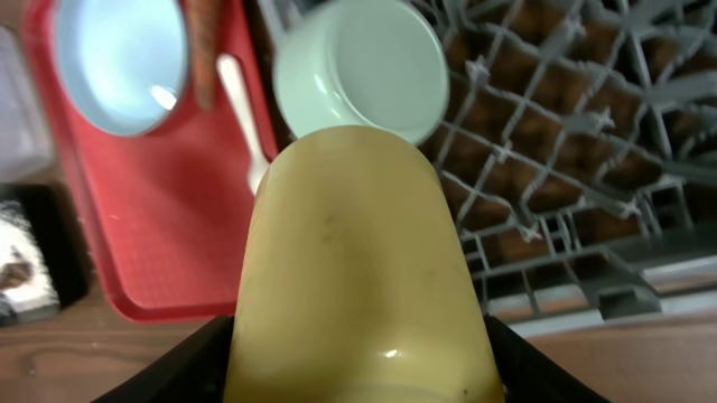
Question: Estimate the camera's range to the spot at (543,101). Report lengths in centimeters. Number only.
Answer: 28.3

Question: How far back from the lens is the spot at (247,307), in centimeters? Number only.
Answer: 8.1

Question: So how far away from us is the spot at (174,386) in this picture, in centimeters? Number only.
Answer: 6.3

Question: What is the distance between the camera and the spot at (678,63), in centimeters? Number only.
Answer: 24.9

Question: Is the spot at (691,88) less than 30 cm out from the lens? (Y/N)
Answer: Y

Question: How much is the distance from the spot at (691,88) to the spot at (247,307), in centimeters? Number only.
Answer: 26.3

